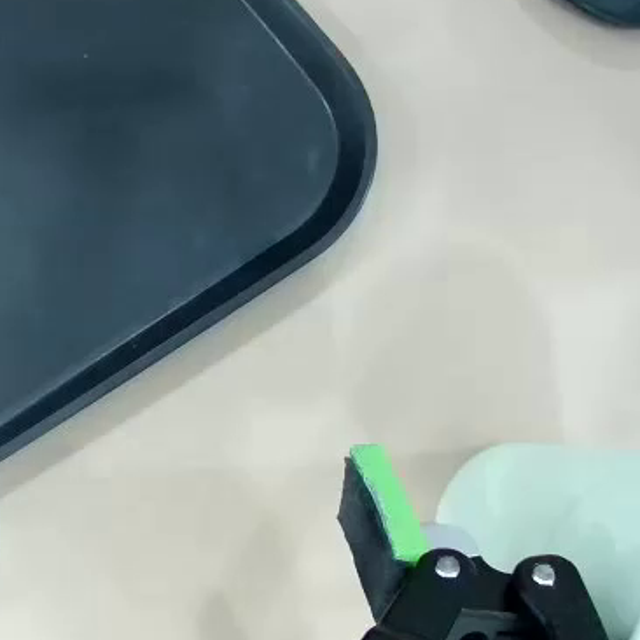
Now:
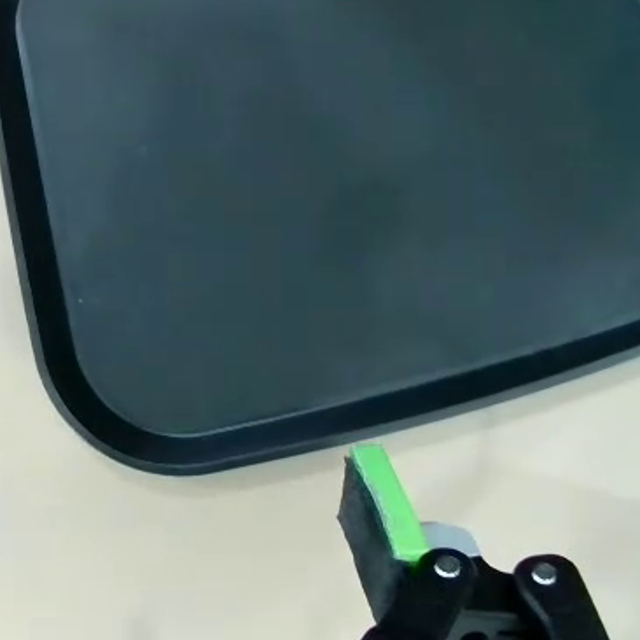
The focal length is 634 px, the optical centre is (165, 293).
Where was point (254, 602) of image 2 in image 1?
out of view
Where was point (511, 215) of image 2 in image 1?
[46, 225]
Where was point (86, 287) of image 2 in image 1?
out of view
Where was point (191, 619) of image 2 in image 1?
out of view
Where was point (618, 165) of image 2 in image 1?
[163, 116]
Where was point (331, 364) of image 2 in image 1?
out of view
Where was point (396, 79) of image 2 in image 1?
out of view
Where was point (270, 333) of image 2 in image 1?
out of view
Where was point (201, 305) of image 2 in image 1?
out of view
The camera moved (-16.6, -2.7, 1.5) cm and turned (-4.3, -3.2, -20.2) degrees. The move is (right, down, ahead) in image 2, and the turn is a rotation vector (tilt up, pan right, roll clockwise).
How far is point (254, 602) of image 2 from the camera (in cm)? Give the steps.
Same point in image 1: out of view, so can't triangulate
Depth ≈ 24.6 cm
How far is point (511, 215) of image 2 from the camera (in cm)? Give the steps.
Same point in image 1: (46, 225)
Lens distortion: too large to triangulate
Depth ≈ 24.1 cm
